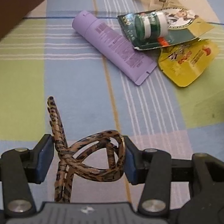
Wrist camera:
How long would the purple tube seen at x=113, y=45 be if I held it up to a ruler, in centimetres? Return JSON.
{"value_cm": 11.1}
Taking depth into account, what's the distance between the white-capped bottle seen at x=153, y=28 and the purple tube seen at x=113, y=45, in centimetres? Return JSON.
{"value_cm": 5.1}
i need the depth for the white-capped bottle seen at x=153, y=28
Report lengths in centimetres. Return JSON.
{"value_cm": 25.0}
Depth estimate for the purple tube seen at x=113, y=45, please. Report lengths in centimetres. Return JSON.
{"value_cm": 25.5}
